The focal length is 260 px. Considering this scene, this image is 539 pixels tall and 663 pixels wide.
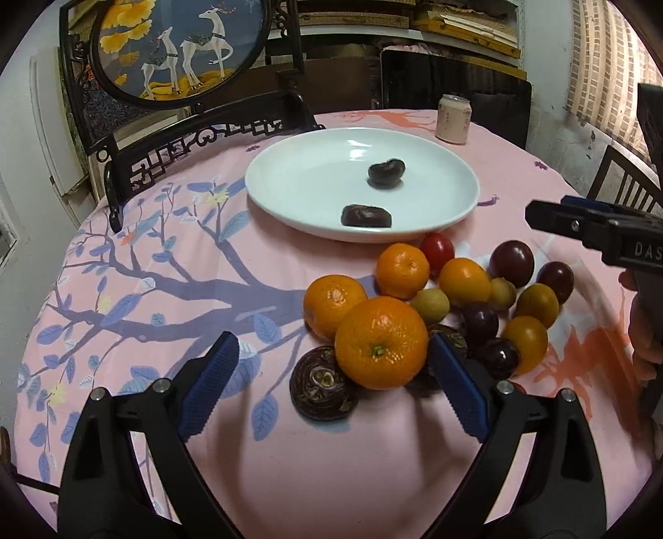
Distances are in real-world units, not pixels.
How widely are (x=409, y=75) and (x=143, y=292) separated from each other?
2.996 meters

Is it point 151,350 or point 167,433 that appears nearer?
point 167,433

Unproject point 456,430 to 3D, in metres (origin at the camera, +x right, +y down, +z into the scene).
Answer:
(0.070, 0.094, 0.108)

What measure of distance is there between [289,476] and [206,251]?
0.196 m

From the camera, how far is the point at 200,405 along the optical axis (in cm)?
7.2

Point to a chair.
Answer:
[625, 183]

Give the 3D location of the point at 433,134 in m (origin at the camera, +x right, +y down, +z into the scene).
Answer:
(0.204, -0.258, 0.436)

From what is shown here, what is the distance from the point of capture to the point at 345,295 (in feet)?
0.460

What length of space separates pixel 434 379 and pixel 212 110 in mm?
452

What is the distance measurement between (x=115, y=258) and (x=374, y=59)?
3.868 feet

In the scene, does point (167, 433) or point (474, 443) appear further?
point (474, 443)

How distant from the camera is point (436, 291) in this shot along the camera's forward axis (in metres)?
0.153

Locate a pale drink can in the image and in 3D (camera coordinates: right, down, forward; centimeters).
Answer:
(453, 119), at (22.2, -26.0, 37.0)

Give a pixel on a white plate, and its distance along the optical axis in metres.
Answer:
[289,174], 0.296 metres

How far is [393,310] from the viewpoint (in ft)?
0.372

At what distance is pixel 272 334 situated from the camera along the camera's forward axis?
16.0 cm

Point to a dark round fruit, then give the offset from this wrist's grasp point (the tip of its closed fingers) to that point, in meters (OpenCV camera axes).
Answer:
(324,384), offset (-0.003, 0.026, -0.013)

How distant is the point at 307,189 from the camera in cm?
27.5

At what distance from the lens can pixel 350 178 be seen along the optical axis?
290 millimetres

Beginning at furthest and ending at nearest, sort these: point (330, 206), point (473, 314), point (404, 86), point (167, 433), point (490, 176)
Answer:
1. point (404, 86)
2. point (490, 176)
3. point (330, 206)
4. point (473, 314)
5. point (167, 433)

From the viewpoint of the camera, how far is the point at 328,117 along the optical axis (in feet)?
1.684
